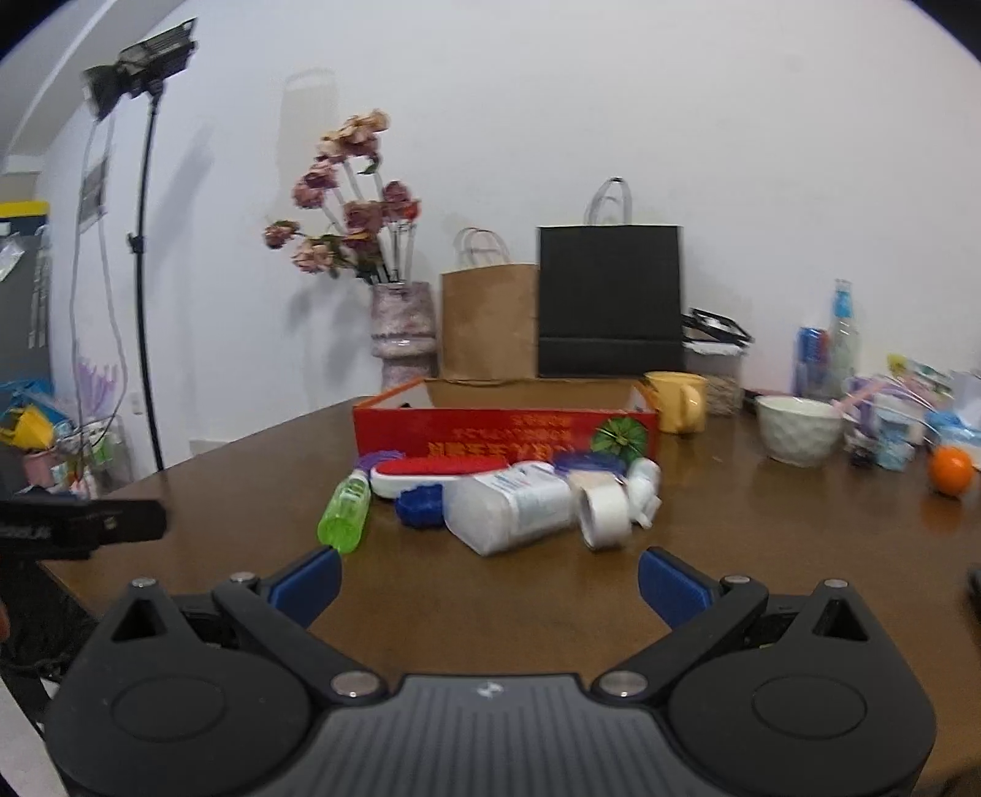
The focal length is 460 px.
(1) If the tape roll is going to bump into the blue cap @ (420, 503) by moving sideways, it has to move which way in the picture, left or right?
Solution: left
(2) After turning this image a quarter turn clockwise, is the yellow mug above or below the green bottle @ (345, 514)?
Solution: below
(3) Pushing the blue cap @ (420, 503) in a straight line until it touches the tape roll: which way does the blue cap @ (420, 503) travel in the camera's view, right or left?
Solution: right
(4) Imagine arms parked at each side of the frame. Which arm, right or left, would need to stretch more to reach the white bowl @ (797, 427)?
Solution: left
(5) If a gripper can open just wide enough to grasp the white bowl @ (797, 427), can it open wide enough to grasp the blue cap @ (420, 503)?
Solution: yes
(6) Pushed sideways the long way to the frame's border, which border does the yellow mug hit, left or right?
Solution: left
